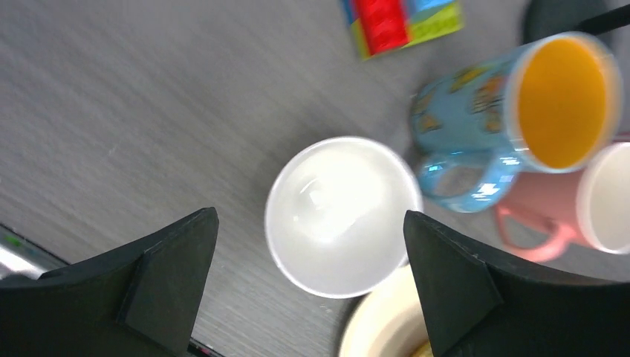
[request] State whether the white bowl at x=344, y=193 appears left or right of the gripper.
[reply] Right.
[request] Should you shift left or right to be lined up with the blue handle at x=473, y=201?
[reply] Right.
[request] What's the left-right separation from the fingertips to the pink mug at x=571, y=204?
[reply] 7.4 inches right.
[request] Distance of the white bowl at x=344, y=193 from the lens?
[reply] 11.1 inches.
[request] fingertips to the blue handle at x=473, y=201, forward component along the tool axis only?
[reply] 1.7 inches.
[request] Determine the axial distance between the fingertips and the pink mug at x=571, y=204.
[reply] 2.0 inches.
